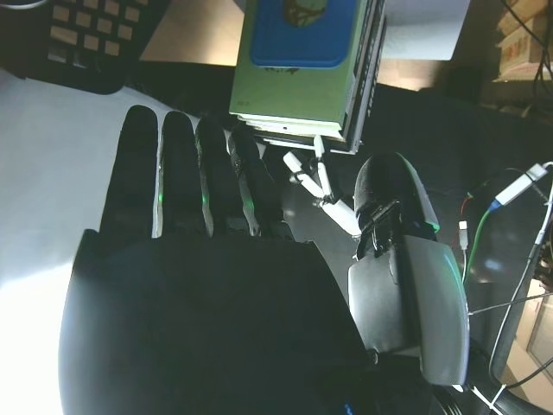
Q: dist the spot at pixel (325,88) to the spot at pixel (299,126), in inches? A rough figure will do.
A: 3 inches
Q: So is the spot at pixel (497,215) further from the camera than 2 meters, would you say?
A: No
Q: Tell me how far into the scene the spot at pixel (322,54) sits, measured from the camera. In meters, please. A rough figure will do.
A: 0.44 meters
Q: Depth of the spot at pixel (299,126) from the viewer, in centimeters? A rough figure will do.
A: 50 centimeters
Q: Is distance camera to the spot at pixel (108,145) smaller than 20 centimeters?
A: No
